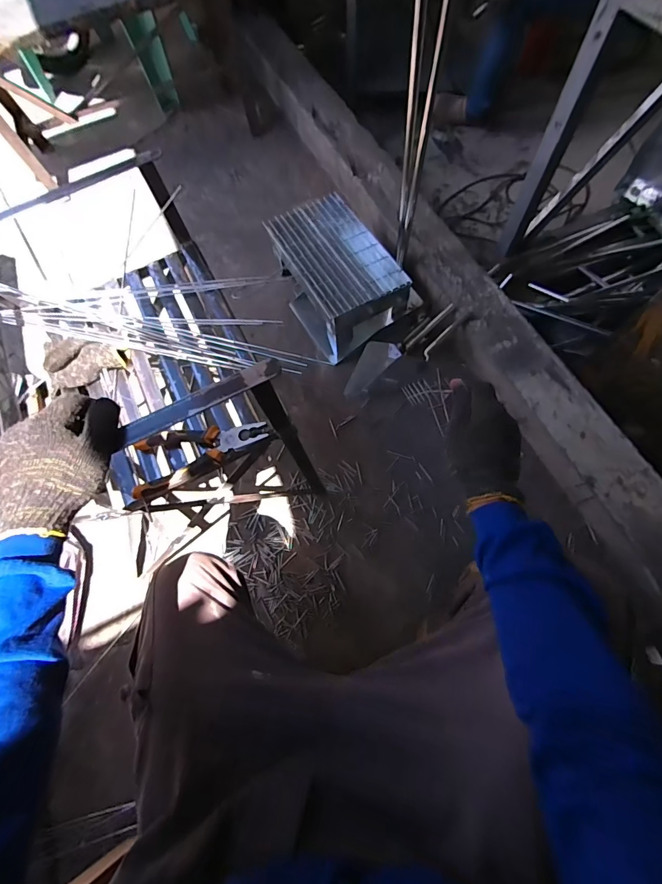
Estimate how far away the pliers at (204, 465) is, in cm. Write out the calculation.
Opposite edges: (133, 498), (273, 429)
Real size across the line of sight ~ 21.7 cm
Size in pixels = sqrt((273 - 133)**2 + (498 - 429)**2) = 156 px
Focal length ~ 400 px
Depth = focal length * real size / size in pixels = 400 * 21.7 / 156 = 55.6 cm
